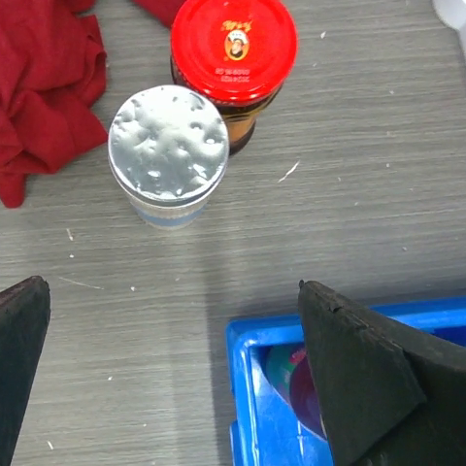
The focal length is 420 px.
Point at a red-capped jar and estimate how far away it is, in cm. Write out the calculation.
Position in the image: (232, 34)
Opposite edges: (173, 77), (285, 77)
Span in the image = 285 - 173 = 112 px
Actual span ≈ 5.8 cm
Distance = focal length * actual span / span in the image = 420 * 5.8 / 112 = 21.8 cm
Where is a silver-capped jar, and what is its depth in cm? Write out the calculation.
Position in the image: (166, 133)
Opposite edges: (113, 121), (216, 185)
Span in the image = sqrt((216 - 113)^2 + (185 - 121)^2) = 121 px
Actual span ≈ 5.7 cm
Distance = focal length * actual span / span in the image = 420 * 5.7 / 121 = 19.8 cm
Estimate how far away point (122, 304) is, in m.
0.337
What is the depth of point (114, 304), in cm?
33.7
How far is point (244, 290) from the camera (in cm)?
33.9
